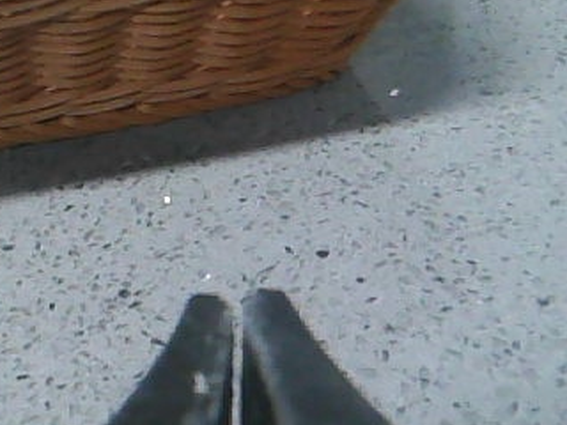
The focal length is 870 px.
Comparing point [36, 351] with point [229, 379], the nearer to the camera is point [229, 379].
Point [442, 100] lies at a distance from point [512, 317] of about 83 mm.
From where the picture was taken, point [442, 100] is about 246 mm away.
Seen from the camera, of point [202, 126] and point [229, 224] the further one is point [202, 126].
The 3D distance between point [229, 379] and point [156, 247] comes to 115 mm.
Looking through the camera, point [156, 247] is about 202 mm away.
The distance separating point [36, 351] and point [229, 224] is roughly 54 mm.
